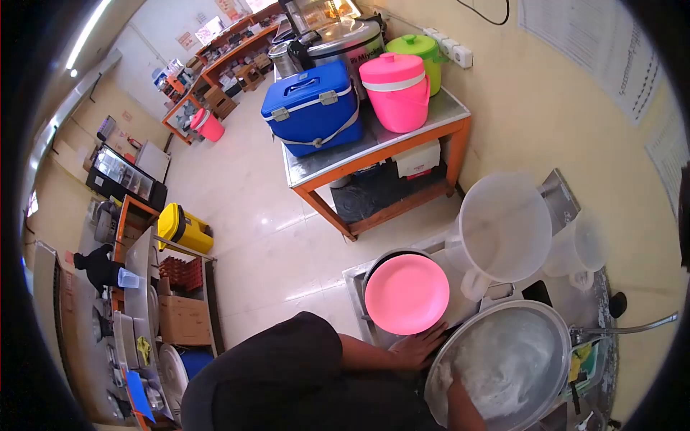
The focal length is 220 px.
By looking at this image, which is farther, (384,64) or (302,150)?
(302,150)

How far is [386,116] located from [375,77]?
0.161 m

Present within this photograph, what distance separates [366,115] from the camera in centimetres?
87.2

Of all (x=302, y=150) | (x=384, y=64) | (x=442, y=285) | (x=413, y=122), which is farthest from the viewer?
(x=302, y=150)

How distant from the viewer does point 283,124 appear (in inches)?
27.64

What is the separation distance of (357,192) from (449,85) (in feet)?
3.122

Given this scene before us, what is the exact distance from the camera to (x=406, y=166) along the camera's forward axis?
4.367 feet

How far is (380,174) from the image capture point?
5.126ft

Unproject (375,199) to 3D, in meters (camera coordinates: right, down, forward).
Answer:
(0.101, -0.115, 1.571)

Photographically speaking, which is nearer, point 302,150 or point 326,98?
point 326,98

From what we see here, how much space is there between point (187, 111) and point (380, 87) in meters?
5.456

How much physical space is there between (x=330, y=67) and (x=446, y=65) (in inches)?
24.07

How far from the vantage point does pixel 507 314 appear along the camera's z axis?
52.6 centimetres

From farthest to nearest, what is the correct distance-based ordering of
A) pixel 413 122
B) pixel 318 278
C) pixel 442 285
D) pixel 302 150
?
1. pixel 318 278
2. pixel 302 150
3. pixel 413 122
4. pixel 442 285

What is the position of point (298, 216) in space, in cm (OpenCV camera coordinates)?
(-53.9, 0.3, 186.2)

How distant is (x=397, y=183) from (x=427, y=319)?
1174 mm

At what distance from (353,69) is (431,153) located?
0.745 m

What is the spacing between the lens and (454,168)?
1184 millimetres

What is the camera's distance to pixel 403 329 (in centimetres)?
47.3

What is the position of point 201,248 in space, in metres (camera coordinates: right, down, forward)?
(-1.606, 0.331, 1.783)

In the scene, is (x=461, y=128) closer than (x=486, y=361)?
No

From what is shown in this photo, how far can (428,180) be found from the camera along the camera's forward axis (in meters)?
1.524

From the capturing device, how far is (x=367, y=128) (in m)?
0.874
